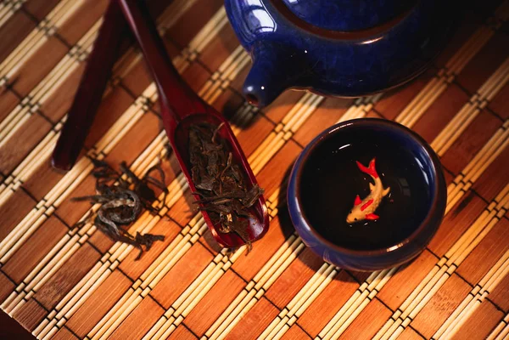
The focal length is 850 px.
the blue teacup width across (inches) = 2.6
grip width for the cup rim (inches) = 2.3
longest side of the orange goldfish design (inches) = 1.0
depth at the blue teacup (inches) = 14.1
